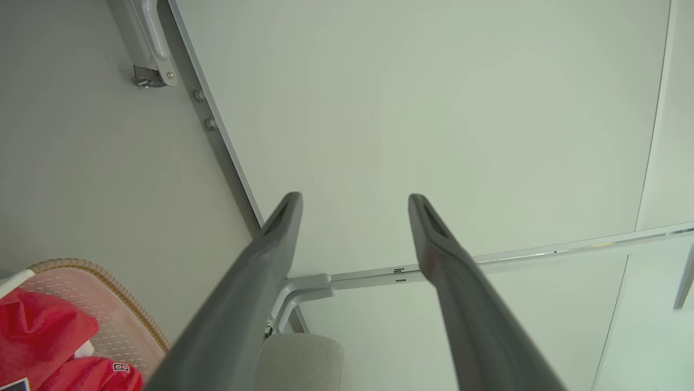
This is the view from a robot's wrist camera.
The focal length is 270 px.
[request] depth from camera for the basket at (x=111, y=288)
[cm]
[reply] 33.6
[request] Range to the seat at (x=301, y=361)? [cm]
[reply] 61.9
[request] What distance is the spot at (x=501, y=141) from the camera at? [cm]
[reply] 69.5
